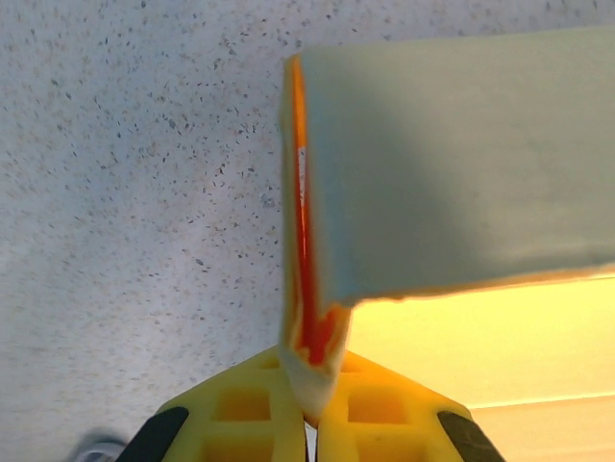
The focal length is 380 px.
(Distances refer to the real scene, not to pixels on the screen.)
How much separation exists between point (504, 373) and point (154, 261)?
211 mm

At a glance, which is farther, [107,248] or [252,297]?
[107,248]

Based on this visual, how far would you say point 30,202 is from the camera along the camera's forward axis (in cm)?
26.4

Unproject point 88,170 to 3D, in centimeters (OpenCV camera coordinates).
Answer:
(-14.2, -3.9, 24.2)

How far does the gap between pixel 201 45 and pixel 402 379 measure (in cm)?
19.3

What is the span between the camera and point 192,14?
19.4 centimetres

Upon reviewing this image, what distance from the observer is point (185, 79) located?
20.5 centimetres

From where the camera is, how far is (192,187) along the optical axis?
22.4cm

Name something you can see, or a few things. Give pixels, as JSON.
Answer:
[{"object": "paper box", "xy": [461, 164]}]

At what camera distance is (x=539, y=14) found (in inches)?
6.07

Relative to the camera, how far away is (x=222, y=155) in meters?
0.213

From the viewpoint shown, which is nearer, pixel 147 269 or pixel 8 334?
pixel 147 269

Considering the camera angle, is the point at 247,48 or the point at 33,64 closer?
the point at 247,48

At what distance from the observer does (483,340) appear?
0.416ft

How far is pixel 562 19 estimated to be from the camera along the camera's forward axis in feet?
0.501

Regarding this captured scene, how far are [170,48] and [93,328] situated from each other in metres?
0.213

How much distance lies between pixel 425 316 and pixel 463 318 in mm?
13

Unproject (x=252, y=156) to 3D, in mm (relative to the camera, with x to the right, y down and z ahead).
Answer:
(-31, -41, 208)
